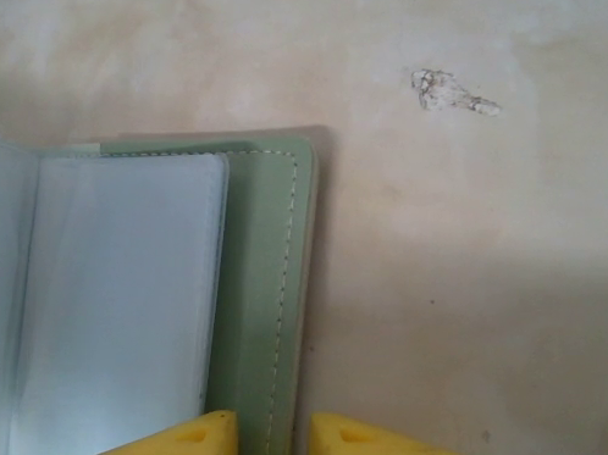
**Out of point column 349, row 9 and point column 202, row 447, which is closer in?**
Point column 202, row 447

**Let me know the depth of the card holder near column 260, row 272. Answer in centimeters. No need to be exact.**
Around 9 centimetres

**How far apart are the small white fleck near column 449, row 92 and the card holder near column 260, row 272 in real space, point to point in centimeters? No need to be exact.**
Around 5 centimetres

**What's the camera depth reading for the small white fleck near column 449, row 92 in centimeters? No need to be exact.**
Around 9 centimetres

